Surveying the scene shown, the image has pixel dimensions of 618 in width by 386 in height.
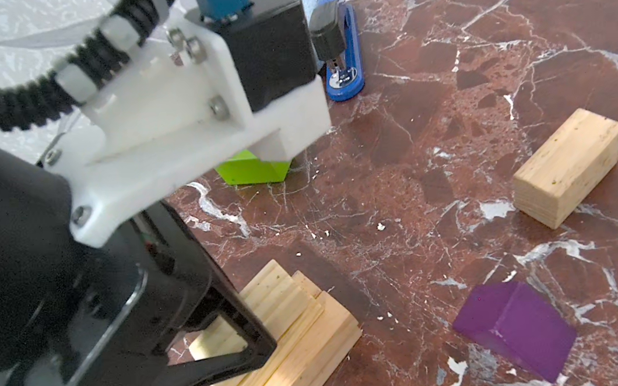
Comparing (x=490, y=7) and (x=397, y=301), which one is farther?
(x=490, y=7)

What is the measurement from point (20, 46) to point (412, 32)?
52.9cm

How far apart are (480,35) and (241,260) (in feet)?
0.922

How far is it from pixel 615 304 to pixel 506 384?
0.069 metres

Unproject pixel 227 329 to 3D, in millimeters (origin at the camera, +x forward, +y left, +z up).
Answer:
(198, 39, -64)

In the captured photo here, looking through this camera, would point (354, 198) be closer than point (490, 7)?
Yes

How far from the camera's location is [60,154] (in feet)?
0.476

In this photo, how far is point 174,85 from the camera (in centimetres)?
13.4

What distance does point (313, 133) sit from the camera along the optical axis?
6.00 inches

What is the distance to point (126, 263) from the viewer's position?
110 millimetres

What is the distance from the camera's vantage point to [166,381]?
0.155 m

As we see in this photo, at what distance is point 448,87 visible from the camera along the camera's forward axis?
0.334 m

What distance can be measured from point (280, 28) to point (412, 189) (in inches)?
7.09

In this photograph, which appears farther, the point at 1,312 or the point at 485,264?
the point at 485,264

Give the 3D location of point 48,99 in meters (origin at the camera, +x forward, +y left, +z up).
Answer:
(0.118, 0.066, 0.022)

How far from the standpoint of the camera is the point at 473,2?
1.287 ft

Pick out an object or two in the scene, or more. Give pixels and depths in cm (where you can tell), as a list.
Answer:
- purple block (519, 329): 17.2 cm
- lime-green block (253, 171)

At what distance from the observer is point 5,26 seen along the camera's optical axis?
60.6 centimetres
